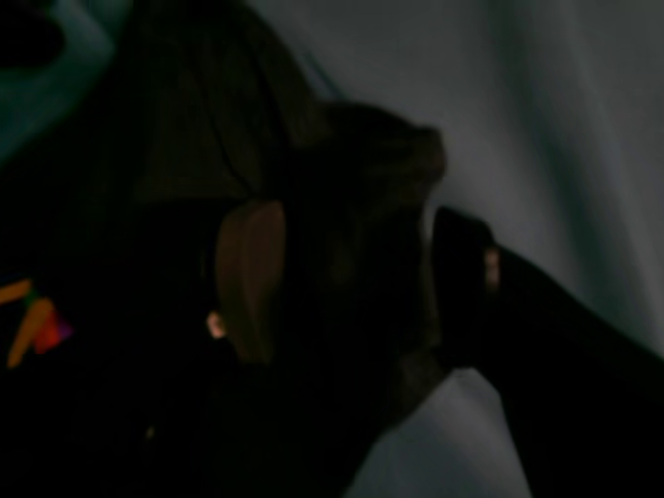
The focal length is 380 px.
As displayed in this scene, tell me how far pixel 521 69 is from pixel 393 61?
55 mm

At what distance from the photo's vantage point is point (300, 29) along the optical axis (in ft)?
0.596

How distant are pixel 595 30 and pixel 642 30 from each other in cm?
1.7

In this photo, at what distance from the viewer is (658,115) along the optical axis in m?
0.138

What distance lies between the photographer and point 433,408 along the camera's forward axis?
0.138 metres

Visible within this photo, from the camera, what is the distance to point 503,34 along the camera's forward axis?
0.157 metres

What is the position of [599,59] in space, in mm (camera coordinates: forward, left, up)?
(145, -108, 77)

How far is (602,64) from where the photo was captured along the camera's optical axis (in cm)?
14.5

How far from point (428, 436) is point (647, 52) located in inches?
6.85

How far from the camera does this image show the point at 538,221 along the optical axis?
0.145m

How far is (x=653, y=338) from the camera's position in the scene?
13.0 centimetres

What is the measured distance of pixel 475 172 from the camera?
15.4 cm

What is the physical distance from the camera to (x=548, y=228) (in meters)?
0.144

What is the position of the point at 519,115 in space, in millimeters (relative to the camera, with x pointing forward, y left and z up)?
(152, -78, 55)

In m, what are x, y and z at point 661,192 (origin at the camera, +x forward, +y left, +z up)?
(0.135, -0.125, 0.021)

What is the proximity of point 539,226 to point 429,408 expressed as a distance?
82 millimetres

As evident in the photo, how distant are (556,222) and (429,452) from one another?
10.2 centimetres

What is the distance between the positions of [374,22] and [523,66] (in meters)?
0.069
